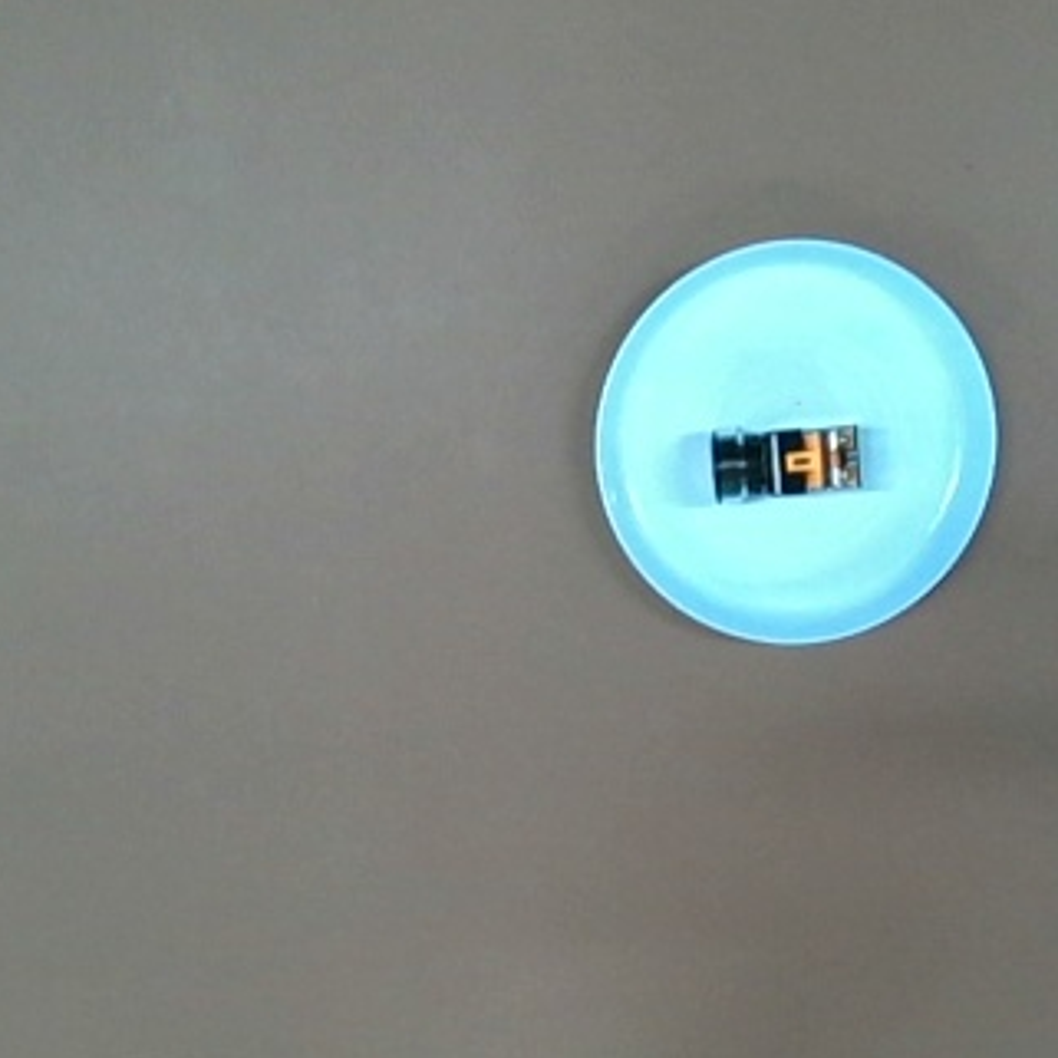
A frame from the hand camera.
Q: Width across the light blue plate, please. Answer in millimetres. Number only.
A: 185
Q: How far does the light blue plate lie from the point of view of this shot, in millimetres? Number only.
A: 593
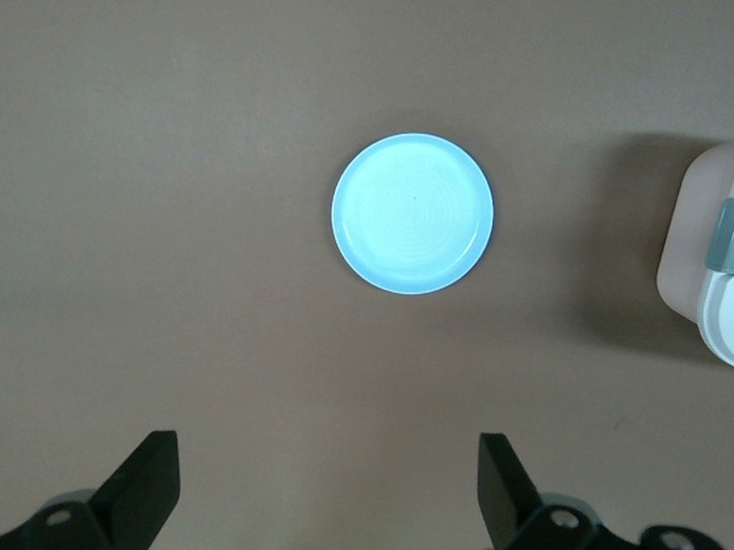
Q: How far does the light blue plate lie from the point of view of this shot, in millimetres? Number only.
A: 596
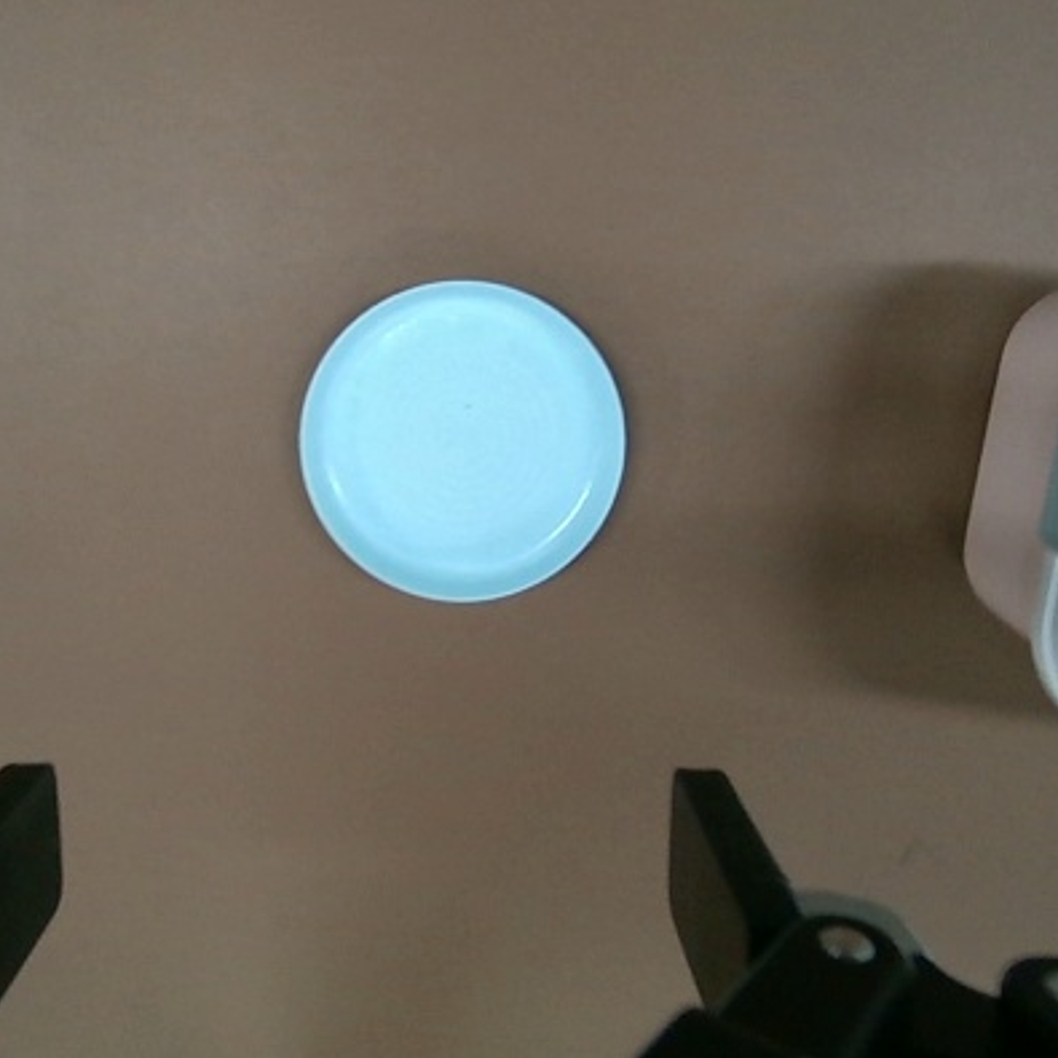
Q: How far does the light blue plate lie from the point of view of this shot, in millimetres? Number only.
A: 604
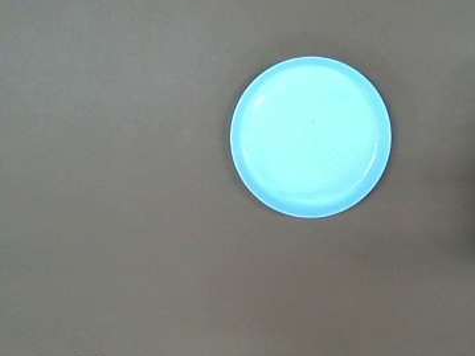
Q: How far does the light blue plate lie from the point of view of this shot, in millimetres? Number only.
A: 602
